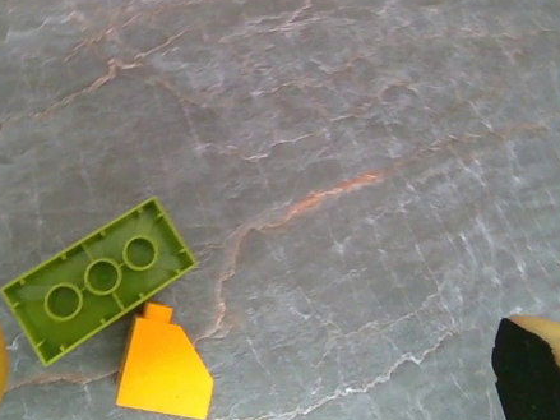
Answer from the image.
> The lime green long plastic brick sideways from the fingers: how far?
Estimate: 6.3 cm to the left.
> Measured only along the gripper's pointing direction, how far away from the fingertips is the lime green long plastic brick?
The lime green long plastic brick: 7.3 cm.
